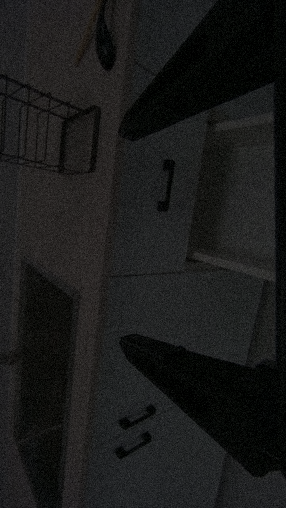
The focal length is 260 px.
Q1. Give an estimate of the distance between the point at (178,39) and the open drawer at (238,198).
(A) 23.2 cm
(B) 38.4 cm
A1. B

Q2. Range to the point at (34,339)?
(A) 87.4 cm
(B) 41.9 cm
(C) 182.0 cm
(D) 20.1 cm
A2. A

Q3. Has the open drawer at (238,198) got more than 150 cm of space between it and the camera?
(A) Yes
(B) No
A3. B

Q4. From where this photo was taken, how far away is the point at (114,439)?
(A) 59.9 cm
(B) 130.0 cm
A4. A

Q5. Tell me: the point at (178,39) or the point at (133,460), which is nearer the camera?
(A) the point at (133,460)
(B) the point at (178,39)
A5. B

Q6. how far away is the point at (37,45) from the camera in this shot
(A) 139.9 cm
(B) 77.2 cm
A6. B

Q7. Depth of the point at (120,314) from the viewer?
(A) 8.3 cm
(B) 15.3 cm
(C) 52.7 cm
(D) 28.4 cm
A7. C

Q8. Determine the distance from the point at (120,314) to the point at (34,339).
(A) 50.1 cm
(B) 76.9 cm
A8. A

